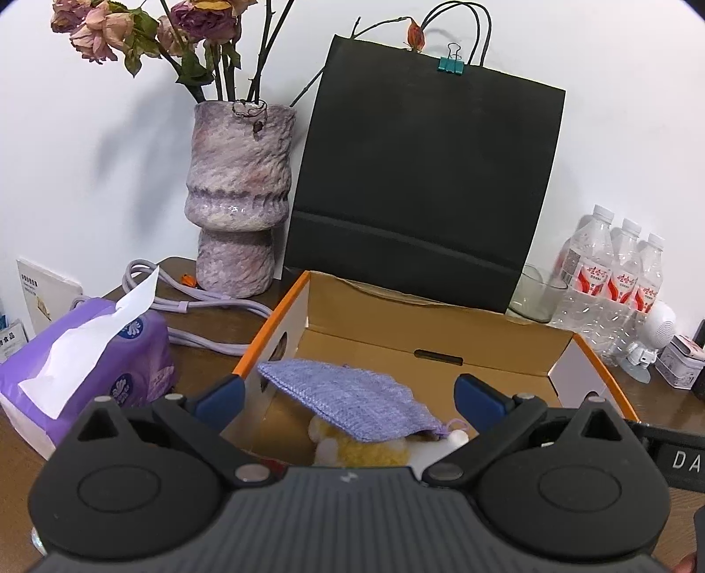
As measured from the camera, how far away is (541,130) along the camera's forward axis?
0.832 feet

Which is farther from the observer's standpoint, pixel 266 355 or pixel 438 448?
pixel 266 355

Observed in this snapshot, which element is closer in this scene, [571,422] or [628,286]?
[571,422]

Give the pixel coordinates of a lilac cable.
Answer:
[198,304]

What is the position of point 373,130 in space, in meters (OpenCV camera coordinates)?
(0.024, -0.165, 0.299)

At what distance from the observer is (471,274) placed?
32.9 centimetres

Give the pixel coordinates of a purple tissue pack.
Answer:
[88,357]

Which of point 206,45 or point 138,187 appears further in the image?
point 138,187

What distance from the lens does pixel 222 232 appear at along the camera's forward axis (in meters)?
0.365

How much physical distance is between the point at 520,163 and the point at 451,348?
21.3cm

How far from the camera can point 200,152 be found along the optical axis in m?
0.314

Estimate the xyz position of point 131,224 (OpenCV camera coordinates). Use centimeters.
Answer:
(-41.1, -13.5, 51.0)

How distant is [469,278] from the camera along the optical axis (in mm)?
331

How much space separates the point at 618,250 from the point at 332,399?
45.5 centimetres

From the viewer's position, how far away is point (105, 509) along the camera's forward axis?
1.45 inches

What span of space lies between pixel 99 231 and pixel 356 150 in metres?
0.575

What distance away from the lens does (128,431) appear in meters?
0.065

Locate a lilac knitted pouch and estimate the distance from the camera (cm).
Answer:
(348, 403), 18.6 cm

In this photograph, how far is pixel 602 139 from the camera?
1.073 ft

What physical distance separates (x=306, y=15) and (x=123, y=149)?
0.394 meters

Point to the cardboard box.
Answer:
(441, 331)

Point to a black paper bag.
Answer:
[419, 189]
